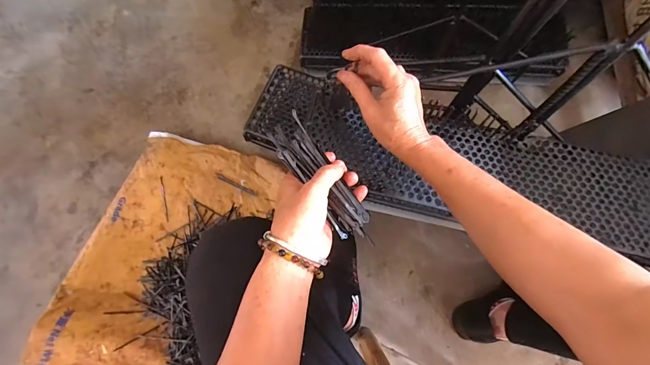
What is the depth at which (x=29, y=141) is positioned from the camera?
0.838 m

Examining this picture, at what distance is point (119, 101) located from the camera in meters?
0.860

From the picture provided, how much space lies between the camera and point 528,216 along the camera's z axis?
0.288 metres

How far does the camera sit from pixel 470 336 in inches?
26.39

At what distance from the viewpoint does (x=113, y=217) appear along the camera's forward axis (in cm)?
73.9

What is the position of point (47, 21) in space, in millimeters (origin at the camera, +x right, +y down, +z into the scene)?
(-803, -468, 929)

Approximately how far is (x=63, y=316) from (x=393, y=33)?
36.64 inches

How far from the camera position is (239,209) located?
2.521 ft

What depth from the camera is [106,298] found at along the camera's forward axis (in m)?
0.714

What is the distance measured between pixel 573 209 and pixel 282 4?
2.806 ft

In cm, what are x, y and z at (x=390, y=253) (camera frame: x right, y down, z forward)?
(15.5, 16.8, 75.4)

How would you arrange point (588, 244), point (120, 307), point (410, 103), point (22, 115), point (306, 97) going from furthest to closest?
point (22, 115) > point (120, 307) > point (306, 97) > point (410, 103) > point (588, 244)

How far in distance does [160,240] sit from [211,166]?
21.1 cm

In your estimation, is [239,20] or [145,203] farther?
[239,20]

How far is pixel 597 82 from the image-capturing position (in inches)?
31.34

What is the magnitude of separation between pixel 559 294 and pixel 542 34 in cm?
81.2

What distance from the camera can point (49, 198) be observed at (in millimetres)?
802

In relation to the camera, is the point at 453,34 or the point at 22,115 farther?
the point at 22,115

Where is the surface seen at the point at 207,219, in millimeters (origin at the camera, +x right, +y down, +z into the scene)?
(-279, 88, 764)

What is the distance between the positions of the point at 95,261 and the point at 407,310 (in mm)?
714

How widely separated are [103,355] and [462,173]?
77.7 cm

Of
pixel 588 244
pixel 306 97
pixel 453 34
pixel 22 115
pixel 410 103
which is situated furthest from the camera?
pixel 22 115

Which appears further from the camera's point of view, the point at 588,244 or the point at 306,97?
the point at 306,97
